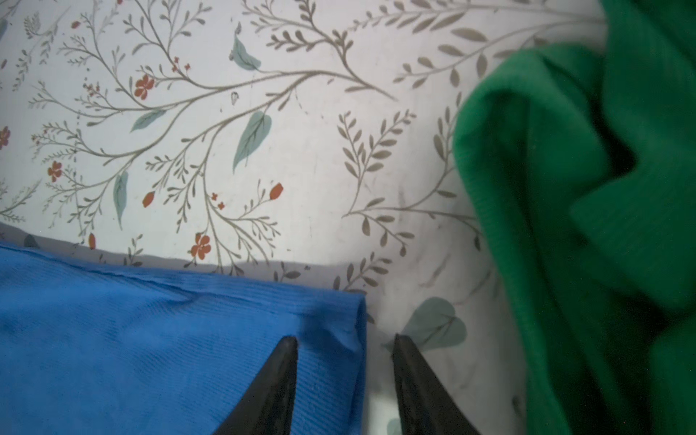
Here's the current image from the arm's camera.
If the blue cloth at (134,351) were slid sideways to the nearer side edge of the photo, which edge would it reach, left or right?
left
Taking min over x of the image's centre point and the blue cloth at (134,351), which would be picked, the centre or the object?
the object
